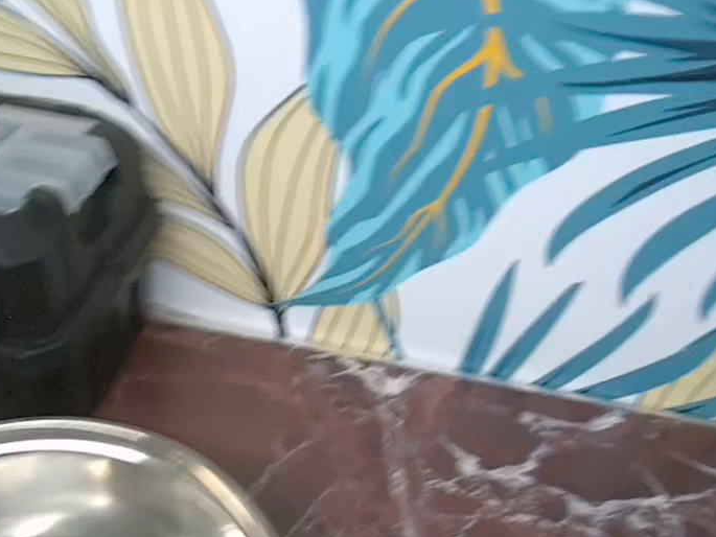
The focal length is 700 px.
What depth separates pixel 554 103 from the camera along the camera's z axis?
551 millimetres

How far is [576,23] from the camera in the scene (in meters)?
0.526

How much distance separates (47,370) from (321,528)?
0.211 metres

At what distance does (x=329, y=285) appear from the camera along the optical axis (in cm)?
63.9

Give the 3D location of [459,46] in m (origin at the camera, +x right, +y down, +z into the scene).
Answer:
(0.066, -0.140, 0.540)

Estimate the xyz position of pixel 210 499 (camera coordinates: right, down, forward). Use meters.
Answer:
(-0.076, 0.110, 0.341)

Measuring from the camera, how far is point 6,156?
45.3 cm

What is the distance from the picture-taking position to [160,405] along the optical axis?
54.9 cm

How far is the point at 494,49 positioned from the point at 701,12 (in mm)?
127

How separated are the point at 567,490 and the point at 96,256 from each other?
15.03 inches

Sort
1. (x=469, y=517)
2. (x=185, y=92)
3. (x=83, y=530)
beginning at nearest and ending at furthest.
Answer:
(x=83, y=530) < (x=469, y=517) < (x=185, y=92)

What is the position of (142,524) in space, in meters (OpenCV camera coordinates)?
(-0.117, 0.129, 0.355)

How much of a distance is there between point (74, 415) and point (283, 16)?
1.009ft

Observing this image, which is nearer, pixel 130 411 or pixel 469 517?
pixel 469 517

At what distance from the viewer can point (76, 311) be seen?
17.51 inches

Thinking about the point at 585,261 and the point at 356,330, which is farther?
the point at 356,330

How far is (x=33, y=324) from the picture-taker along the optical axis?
41.6cm

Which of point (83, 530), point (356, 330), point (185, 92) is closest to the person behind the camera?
point (83, 530)

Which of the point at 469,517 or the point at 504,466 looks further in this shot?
the point at 504,466

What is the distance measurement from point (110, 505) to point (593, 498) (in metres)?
0.362

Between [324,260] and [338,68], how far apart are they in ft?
0.491

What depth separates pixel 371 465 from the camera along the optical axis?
20.88 inches

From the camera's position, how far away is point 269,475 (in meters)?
0.507
